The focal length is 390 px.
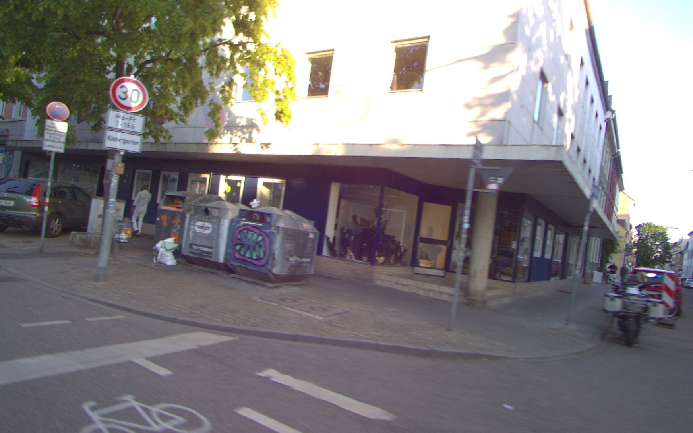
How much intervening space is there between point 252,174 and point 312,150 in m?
3.97

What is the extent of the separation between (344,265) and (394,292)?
1.90 m

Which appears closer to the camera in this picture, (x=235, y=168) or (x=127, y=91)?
(x=127, y=91)

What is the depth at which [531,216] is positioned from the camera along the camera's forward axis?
13395mm

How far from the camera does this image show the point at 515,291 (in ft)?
38.6

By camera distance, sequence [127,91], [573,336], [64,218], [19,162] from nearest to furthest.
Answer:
[127,91] → [573,336] → [64,218] → [19,162]

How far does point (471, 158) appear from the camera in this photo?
27.0ft

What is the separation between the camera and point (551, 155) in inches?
295

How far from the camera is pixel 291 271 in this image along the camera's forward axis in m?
8.46

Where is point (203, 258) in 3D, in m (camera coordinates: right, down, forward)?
(-3.34, 0.95, 9.14)

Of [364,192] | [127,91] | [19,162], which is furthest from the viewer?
[19,162]

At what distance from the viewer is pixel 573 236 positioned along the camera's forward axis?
65.9 ft

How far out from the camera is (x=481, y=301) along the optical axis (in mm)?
9427

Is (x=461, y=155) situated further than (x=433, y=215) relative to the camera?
No

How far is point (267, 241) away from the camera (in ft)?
26.8

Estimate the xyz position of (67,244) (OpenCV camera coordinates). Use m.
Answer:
(-8.06, 0.77, 11.29)

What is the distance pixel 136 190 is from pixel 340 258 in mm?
10822

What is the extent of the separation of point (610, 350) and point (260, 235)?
24.3ft

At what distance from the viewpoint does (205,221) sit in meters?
9.23

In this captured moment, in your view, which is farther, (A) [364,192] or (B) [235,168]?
(A) [364,192]

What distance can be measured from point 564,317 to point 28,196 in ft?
49.8

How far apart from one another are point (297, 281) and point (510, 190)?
673cm

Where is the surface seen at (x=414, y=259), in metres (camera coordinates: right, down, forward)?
(2.17, 1.31, 12.44)
